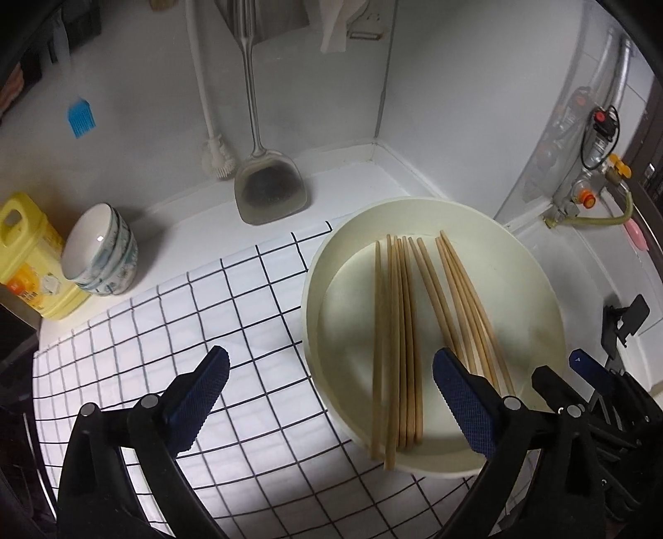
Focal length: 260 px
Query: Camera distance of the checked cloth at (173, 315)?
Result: 263 mm
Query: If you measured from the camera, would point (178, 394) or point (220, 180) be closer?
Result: Point (178, 394)
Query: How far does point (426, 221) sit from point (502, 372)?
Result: 205 mm
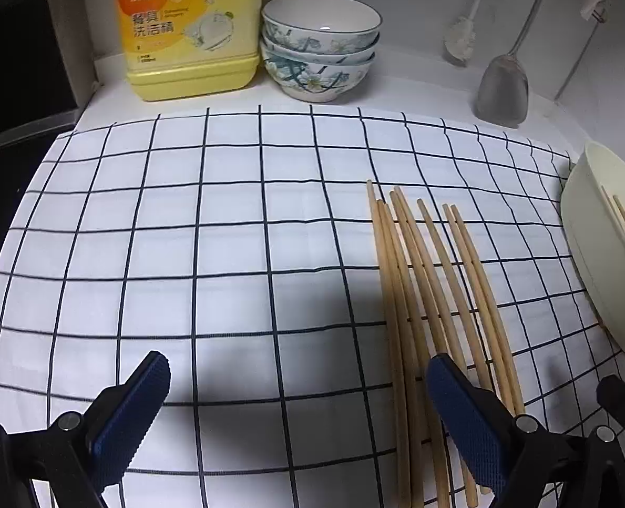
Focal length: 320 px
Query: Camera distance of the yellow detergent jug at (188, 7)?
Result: 204 mm
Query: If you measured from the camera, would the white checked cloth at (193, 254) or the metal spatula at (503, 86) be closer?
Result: The white checked cloth
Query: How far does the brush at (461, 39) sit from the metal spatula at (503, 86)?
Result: 86 mm
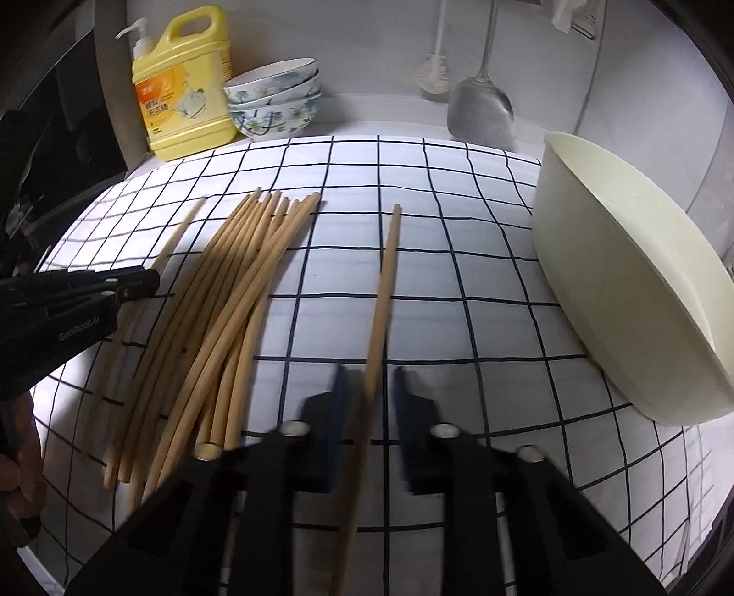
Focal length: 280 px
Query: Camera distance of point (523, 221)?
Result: 207 mm
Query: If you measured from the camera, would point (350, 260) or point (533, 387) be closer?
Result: Point (533, 387)
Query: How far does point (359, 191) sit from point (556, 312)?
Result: 174 mm
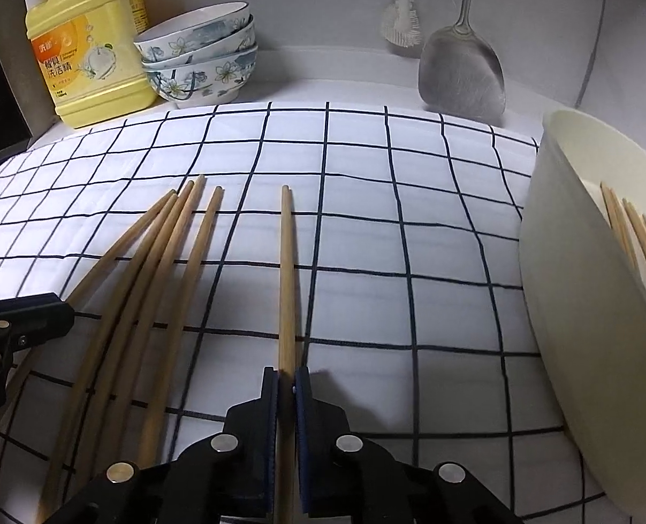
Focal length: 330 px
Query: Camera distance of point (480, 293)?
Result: 157 mm
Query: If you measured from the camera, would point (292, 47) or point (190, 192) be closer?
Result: Point (190, 192)
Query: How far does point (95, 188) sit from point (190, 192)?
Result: 94 mm
